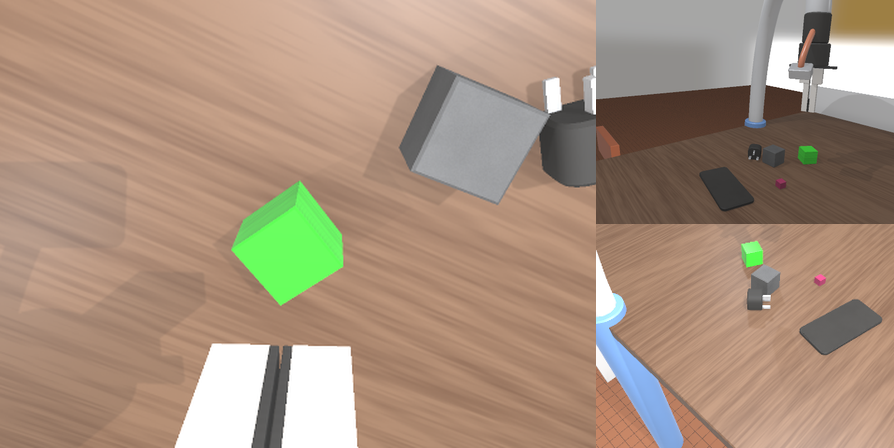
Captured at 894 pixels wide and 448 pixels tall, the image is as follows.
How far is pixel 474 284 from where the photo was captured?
288 mm

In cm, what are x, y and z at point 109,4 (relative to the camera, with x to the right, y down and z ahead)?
(-8.9, -10.5, 24.0)

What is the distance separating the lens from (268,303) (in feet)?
0.990

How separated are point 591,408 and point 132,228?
1.032 ft

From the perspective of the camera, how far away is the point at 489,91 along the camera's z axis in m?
0.202

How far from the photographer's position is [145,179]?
274mm

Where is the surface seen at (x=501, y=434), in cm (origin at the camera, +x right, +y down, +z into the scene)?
(13.9, 14.5, 33.3)

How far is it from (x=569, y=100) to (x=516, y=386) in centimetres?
18.4

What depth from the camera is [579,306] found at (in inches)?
11.40

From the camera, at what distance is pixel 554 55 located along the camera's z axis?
23.5 centimetres

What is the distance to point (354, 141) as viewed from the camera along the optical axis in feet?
0.848

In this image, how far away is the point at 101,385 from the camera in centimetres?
33.6

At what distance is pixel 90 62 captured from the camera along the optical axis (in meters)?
0.251

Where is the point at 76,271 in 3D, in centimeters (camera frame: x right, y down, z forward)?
(-13.3, 2.8, 30.1)
